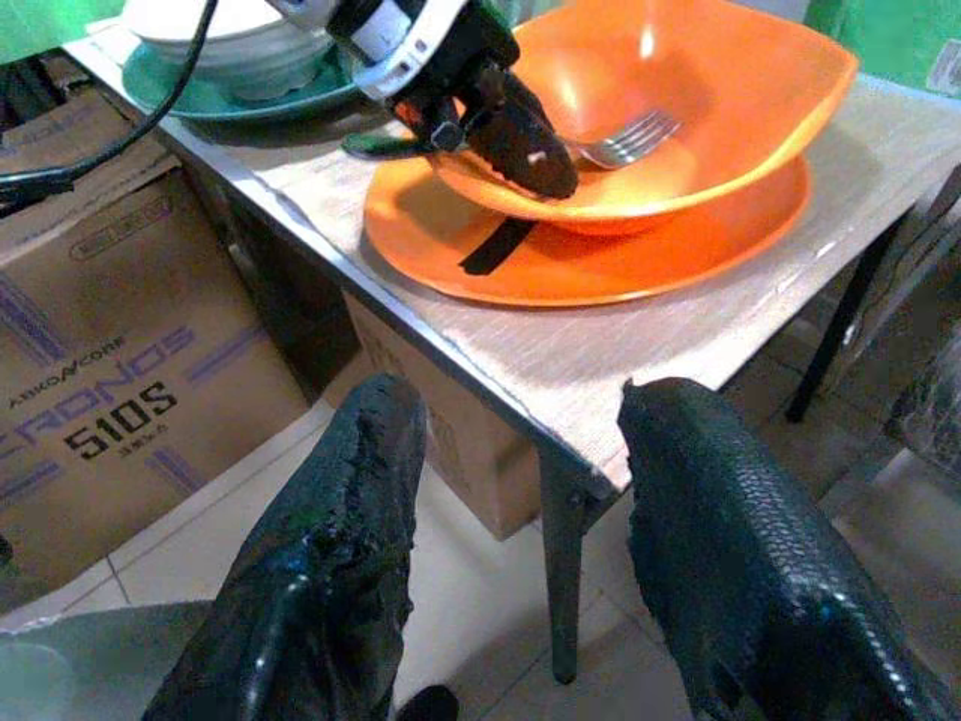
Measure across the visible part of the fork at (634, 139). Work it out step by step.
Actual size ~ 5.4 cm
Edge pixels: (583, 156), (680, 125)
Size in pixels = sqrt((680 - 583)**2 + (156 - 125)**2) = 102 px
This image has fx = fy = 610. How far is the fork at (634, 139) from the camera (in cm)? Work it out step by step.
Distance from the camera = focal length * actual size / size in pixels = 610 * 5.4 / 102 = 32.3 cm
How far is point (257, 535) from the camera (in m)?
0.06
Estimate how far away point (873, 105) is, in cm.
33.2
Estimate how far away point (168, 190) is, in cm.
70.1
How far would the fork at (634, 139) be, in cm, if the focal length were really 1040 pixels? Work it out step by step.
Distance from the camera = focal length * actual size / size in pixels = 1040 * 5.4 / 102 = 55.1 cm
